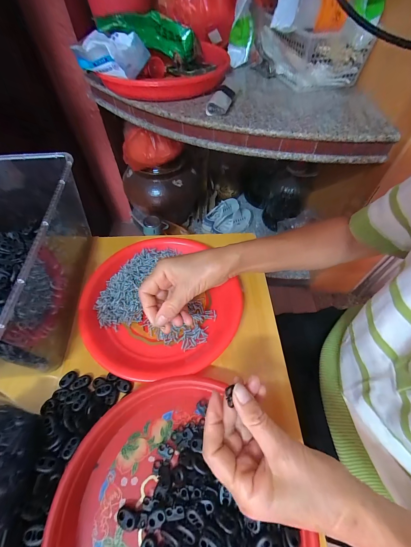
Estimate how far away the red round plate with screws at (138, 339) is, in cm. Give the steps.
Edges: (78, 307), (244, 307)
Physical size ~ 25.3 cm
Size in the image = 244 - 78 = 166 px
Focal length ~ 240 px
Distance from the camera = focal length * physical size / size in the image = 240 * 25.3 / 166 = 36.6 cm
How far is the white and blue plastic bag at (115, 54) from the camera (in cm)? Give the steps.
Edges: (71, 48), (149, 53)
Physical size ~ 17.2 cm
Size in the image = sqrt((149 - 71)**2 + (53 - 48)**2) = 78 px
Distance from the camera = focal length * physical size / size in the image = 240 * 17.2 / 78 = 52.9 cm
